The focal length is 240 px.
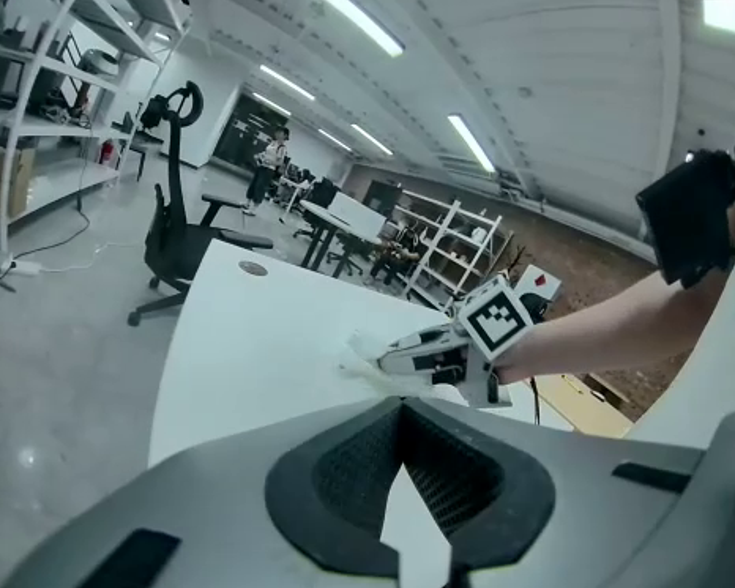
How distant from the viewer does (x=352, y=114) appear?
4703mm

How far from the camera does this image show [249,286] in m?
0.39

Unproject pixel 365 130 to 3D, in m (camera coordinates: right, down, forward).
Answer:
(-0.124, -3.584, 4.586)

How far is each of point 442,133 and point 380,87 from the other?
1317 mm

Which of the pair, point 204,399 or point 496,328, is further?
point 496,328

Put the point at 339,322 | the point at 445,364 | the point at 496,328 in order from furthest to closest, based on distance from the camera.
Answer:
the point at 339,322
the point at 445,364
the point at 496,328

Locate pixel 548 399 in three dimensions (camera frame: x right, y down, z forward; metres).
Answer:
(0.553, 0.341, 0.589)

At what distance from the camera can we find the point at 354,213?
7.641 ft

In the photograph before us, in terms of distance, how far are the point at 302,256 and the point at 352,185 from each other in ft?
11.43

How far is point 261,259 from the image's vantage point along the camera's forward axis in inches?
19.77

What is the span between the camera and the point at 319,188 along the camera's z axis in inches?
147.34

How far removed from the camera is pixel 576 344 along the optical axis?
0.21 metres

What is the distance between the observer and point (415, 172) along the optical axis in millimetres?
5357

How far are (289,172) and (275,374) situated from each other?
6333 millimetres

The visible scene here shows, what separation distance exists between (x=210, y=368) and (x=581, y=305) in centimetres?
416.8

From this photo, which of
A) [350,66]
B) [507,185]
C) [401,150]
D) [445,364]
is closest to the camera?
[445,364]

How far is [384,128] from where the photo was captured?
15.271 feet

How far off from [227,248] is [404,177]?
6.37 meters

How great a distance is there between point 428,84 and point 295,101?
4.29 metres

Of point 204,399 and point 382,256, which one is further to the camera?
point 382,256

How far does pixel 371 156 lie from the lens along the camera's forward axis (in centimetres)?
553.1

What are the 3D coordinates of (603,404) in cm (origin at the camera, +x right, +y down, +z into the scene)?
(123.2, 61.7, 85.5)
